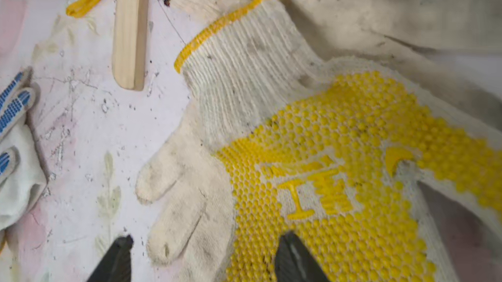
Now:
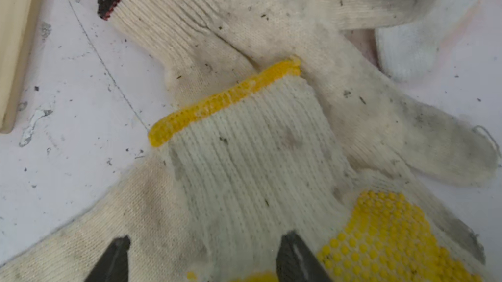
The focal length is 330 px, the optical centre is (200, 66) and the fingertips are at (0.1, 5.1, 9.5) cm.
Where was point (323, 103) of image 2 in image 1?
[302, 11]
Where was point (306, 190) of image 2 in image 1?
[271, 81]
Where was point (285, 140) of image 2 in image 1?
[251, 48]
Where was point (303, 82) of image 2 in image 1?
[275, 0]
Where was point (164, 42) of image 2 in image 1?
[200, 8]
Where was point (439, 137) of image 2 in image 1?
[454, 7]
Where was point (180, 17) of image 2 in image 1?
out of view
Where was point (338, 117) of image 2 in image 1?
[320, 19]
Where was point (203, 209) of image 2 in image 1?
[204, 106]
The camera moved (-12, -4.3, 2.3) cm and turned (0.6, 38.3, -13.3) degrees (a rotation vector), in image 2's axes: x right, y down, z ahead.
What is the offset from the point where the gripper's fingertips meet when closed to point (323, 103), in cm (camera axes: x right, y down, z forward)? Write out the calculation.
Match in image 1: (302, 11)
Lens distortion: small
Corrected for the turn = (302, 11) rotated by (-0.6, -38.3, 13.3) degrees = (85, 13)
Disparity in x = 85 - 323 = -238 px
Pixels from centre = 85 - 200 = -115 px
Depth = (focal length * move right - pixels from centre * move ahead) / disparity = (330 * (-12) - (-115) * 2.3) / (-238) = (-3960 - (-264.5)) / (-238) = -3695.5 / (-238) = 15.5 cm
Right of the camera = (x - centre x) * depth / focal length = (323 - 200) * 15.5 / 330 = 5.8 cm
Down from the camera = (y - centre y) * depth / focal length = (103 - 66) * 15.5 / 330 = 1.7 cm
Offset = (right, down, depth) - fingertips = (5.8, 1.7, 15.5) - (0.1, 5.1, 9.5) = (5.7, -3.4, 6.0) cm
Between the fingers? no
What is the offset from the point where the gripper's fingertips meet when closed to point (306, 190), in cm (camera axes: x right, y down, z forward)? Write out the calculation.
Match in image 1: (271, 81)
Lens distortion: small
Corrected for the turn = (271, 81) rotated by (-0.6, -38.3, 13.3) degrees = (33, 75)
Disparity in x = 33 - 306 = -273 px
Pixels from centre = 33 - 200 = -167 px
Depth = (focal length * move right - pixels from centre * move ahead) / disparity = (330 * (-12) - (-167) * 2.3) / (-273) = (-3960 - (-384.1)) / (-273) = -3575.9 / (-273) = 13.1 cm
Right of the camera: about 4.2 cm
Down from the camera: about 4.6 cm
Offset = (right, down, depth) - fingertips = (4.2, 4.6, 13.1) - (0.1, 5.1, 9.5) = (4.1, -0.5, 3.6) cm
Between the fingers? no
